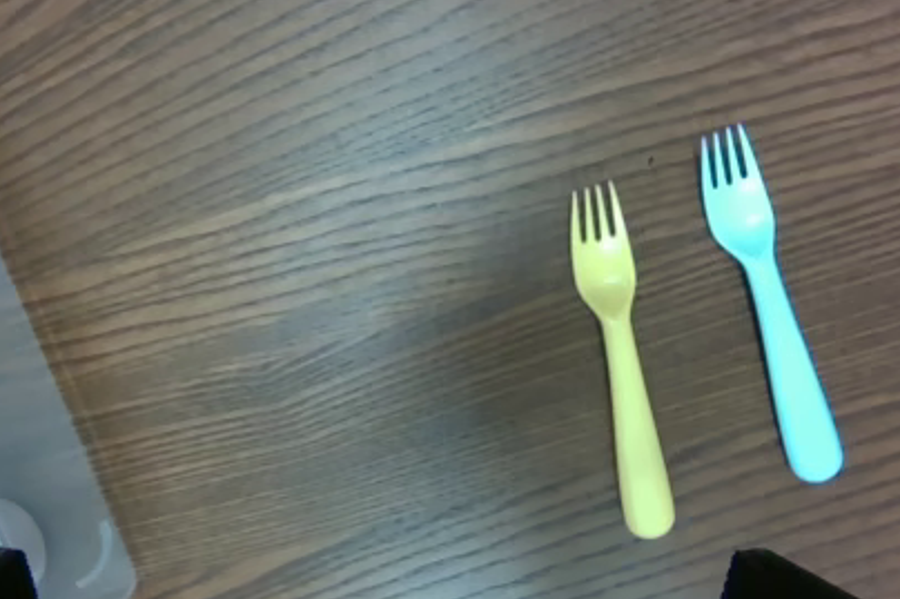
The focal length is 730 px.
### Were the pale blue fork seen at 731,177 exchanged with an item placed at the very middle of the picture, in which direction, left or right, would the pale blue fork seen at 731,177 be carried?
left

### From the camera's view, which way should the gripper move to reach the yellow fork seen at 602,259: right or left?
right

